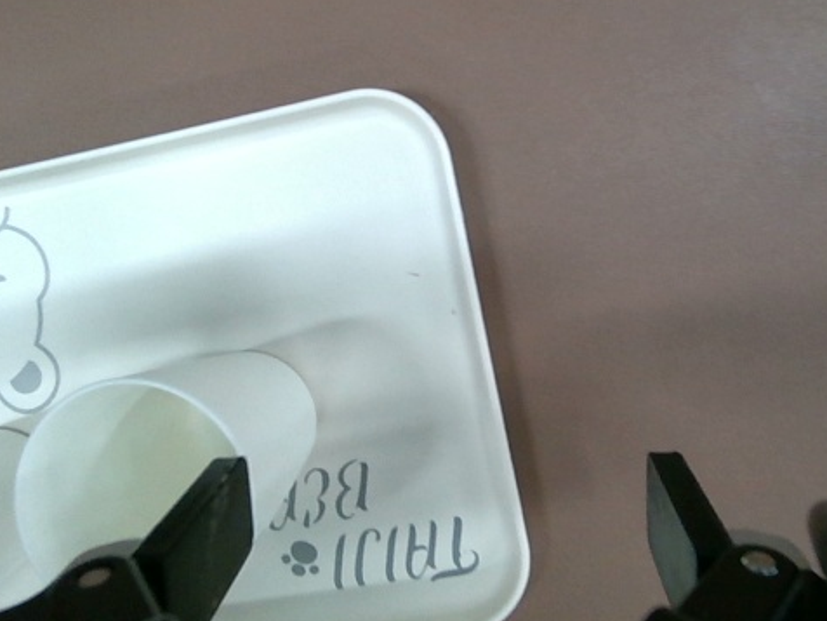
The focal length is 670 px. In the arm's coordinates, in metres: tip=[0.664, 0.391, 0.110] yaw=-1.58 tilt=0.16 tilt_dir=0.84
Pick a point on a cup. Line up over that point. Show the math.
Cup: at (119, 447)
Spot straight below the gripper: (493, 369)
Offset right in the picture ~ -0.137 m
Offset up in the picture ~ -0.024 m
Picture right, in the arm's axes = (cos(yaw), sin(yaw)) = (cos(-1.58), sin(-1.58)) = (-0.009, -1.000)
Picture up, in the arm's axes = (-sin(yaw), cos(yaw)) = (1.000, -0.009)
Move = offset right * picture right + offset up * picture up = -0.137 * (-0.009, -1.000) + (-0.024) * (1.000, -0.009) = (-0.023, 0.137) m
Target = tip + move = (0.664, 0.391) + (-0.023, 0.137) = (0.641, 0.528) m
Distance to move = sqrt((-0.023)**2 + 0.137**2) = 0.139 m
Already lined up (within 0.02 m)? 0.139 >= 0.02, so no
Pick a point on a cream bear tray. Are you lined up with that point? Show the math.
Cream bear tray: at (297, 233)
Spot straight below the gripper: (493, 369)
Offset right in the picture ~ -0.081 m
Offset up in the picture ~ 0.053 m
Picture right, in the arm's axes = (cos(yaw), sin(yaw)) = (cos(-1.58), sin(-1.58)) = (-0.009, -1.000)
Picture up, in the arm's axes = (-sin(yaw), cos(yaw)) = (1.000, -0.009)
Move = offset right * picture right + offset up * picture up = -0.081 * (-0.009, -1.000) + 0.053 * (1.000, -0.009) = (0.054, 0.081) m
Target = tip + move = (0.664, 0.391) + (0.054, 0.081) = (0.718, 0.472) m
Distance to move = sqrt(0.054**2 + 0.081**2) = 0.097 m
Lined up (within 0.02 m)? 0.097 >= 0.02, so no
